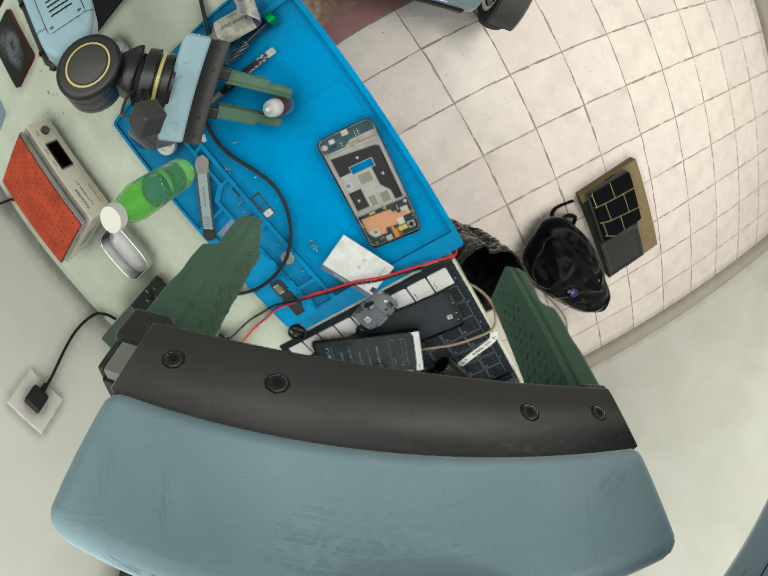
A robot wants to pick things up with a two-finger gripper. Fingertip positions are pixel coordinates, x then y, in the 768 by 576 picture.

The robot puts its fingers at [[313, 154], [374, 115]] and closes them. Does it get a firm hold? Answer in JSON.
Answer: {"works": false, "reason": "slips"}

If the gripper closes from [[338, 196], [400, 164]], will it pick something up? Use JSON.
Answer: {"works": true}

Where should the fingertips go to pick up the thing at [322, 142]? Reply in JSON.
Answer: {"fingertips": [[338, 196], [402, 167]]}

